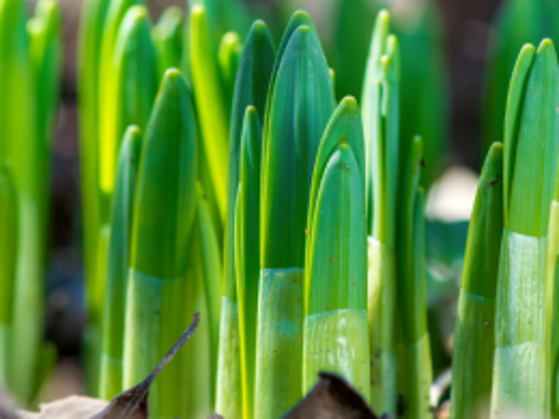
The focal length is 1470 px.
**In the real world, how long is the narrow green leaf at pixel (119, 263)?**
About 6.2 cm.

